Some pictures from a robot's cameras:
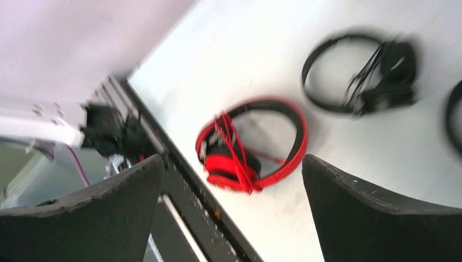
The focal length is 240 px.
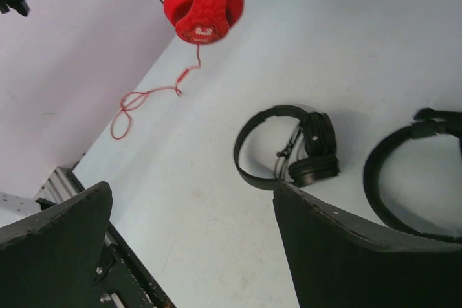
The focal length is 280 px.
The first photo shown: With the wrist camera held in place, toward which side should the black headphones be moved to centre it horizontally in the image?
left
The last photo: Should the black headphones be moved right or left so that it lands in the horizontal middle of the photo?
left
